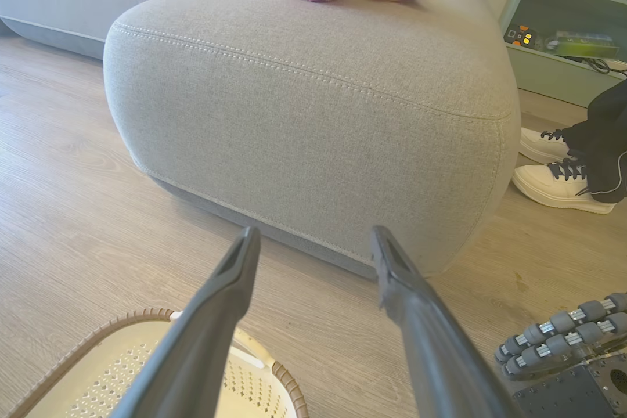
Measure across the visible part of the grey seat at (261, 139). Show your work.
True size ~ 54.9 cm
Edges: (122, 139), (519, 139)
Size in the image = 519 - 122 = 397 px
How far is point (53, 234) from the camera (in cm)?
50.2
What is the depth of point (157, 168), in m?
0.46
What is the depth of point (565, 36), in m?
1.20
